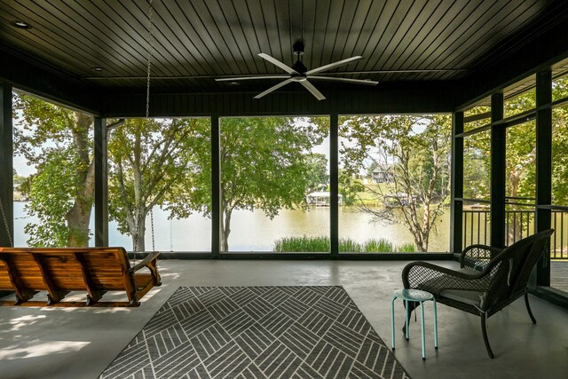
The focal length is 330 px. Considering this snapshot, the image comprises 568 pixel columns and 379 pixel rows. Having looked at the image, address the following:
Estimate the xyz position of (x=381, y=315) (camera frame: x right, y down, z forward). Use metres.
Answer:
(1.06, 1.37, 3.56)

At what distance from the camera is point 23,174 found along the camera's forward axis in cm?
603

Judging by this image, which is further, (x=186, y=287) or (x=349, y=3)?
(x=186, y=287)

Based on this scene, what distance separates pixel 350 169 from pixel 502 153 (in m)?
2.55

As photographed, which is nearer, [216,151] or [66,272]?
[66,272]

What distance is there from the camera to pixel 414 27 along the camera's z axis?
3826 mm

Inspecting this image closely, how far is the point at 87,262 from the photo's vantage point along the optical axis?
106 inches

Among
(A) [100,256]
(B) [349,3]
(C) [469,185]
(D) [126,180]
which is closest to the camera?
(A) [100,256]

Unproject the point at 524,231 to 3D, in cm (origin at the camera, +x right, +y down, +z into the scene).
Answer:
(406, 70, 552)

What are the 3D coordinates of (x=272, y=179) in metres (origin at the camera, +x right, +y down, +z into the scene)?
(-0.23, -0.20, 6.78)

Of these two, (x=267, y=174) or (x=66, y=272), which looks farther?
(x=267, y=174)

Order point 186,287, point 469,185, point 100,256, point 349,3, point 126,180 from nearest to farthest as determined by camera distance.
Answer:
1. point 100,256
2. point 349,3
3. point 186,287
4. point 469,185
5. point 126,180

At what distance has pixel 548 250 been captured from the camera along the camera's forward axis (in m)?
4.14

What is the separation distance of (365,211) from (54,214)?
20.1ft

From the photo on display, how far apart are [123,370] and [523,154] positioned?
6128mm

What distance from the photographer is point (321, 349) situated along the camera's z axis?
2816 millimetres

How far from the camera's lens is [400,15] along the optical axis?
140 inches

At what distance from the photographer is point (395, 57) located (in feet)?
15.6

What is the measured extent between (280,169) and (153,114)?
2.74 meters

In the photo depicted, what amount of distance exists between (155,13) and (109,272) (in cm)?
266

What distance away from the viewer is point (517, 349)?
110 inches

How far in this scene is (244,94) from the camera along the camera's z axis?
643 centimetres

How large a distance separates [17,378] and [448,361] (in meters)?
3.25
